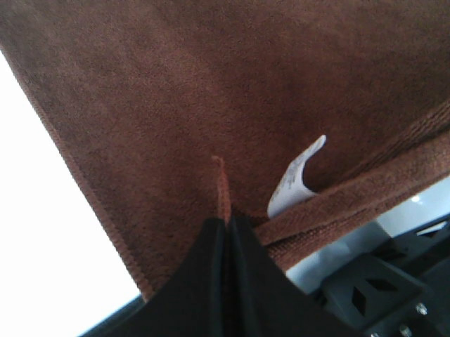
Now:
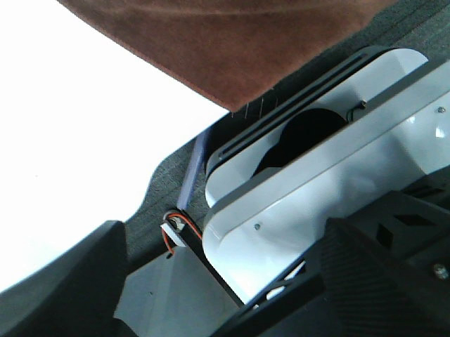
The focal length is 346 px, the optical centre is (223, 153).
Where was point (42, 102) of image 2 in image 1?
[72, 196]
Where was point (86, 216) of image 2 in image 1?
[102, 295]
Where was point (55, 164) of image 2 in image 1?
[78, 249]
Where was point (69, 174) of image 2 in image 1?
[90, 257]
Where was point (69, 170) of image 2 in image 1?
[90, 254]
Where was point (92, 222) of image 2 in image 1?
[107, 300]
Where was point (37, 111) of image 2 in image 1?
[66, 204]
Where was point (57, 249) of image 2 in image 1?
[72, 327]
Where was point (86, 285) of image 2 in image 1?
on the gripper
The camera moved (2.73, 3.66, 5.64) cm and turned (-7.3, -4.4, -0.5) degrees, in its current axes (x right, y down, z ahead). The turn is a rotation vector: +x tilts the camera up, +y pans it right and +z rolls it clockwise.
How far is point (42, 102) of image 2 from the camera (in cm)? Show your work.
In image 1: (72, 196)
Lens distortion: small
Without the rotation = (72, 196) rotated by (7.3, 4.4, 0.5) degrees = (103, 150)
Parallax in x = 103 − 42 = 61 px
Pixels from centre = 103 − 223 = -120 px
Depth = (focal length × move right − pixels from centre × move ahead) / parallax = (346 × 2.73 − (-120) × 5.64) / 61 = (944.58 − (-676.8)) / 61 = 1621.38 / 61 = 26.6 cm
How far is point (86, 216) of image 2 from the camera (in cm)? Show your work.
In image 1: (102, 295)
Lens distortion: small
Without the rotation = (102, 295) rotated by (7.3, 4.4, 0.5) degrees = (134, 242)
Parallax in x = 134 − 86 = 48 px
Pixels from centre = 134 − 223 = -89 px
Depth = (focal length × move right − pixels from centre × move ahead) / parallax = (346 × 2.73 − (-89) × 5.64) / 48 = (944.58 − (-501.96)) / 48 = 1446.54 / 48 = 30.1 cm
